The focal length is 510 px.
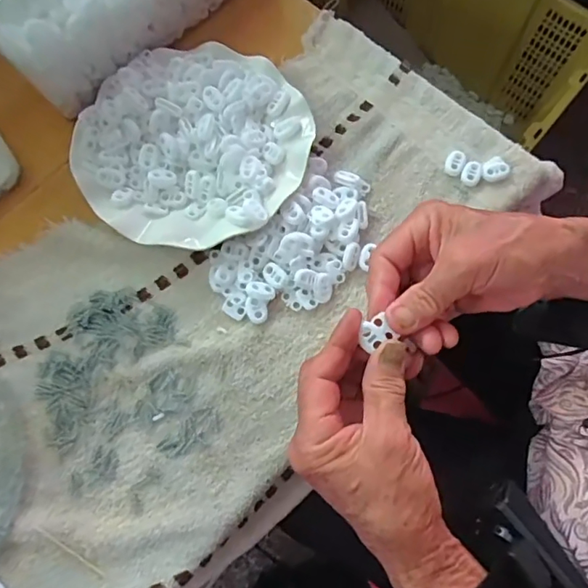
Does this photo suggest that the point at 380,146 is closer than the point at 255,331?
No

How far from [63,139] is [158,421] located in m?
0.254

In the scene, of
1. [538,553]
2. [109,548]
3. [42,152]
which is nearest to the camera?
[538,553]

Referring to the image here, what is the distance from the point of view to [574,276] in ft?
1.027

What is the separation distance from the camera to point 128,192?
39.5cm

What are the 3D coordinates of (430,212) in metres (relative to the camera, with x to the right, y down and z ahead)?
(0.086, -0.051, 0.317)

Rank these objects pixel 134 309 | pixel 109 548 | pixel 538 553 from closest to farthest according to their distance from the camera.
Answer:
pixel 538 553, pixel 109 548, pixel 134 309

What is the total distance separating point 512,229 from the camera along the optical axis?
0.296 metres

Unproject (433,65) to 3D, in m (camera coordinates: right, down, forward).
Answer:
(0.277, -0.455, 1.008)

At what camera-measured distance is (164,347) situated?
1.230ft

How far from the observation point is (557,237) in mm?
301

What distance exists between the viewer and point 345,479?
0.268 meters

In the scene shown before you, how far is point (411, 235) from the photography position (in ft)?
1.044

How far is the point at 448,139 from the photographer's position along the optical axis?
1.400 feet

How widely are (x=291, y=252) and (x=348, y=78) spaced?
7.04 inches

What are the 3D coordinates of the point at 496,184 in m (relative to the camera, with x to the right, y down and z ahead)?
(0.165, -0.089, 0.410)

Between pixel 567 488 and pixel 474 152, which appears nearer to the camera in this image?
pixel 567 488

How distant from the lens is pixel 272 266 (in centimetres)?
38.2

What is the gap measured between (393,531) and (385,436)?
0.156 feet

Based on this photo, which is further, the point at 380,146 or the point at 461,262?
the point at 380,146

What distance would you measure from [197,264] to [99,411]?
5.07 inches

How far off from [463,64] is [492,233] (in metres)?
0.825

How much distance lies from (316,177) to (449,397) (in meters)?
0.277
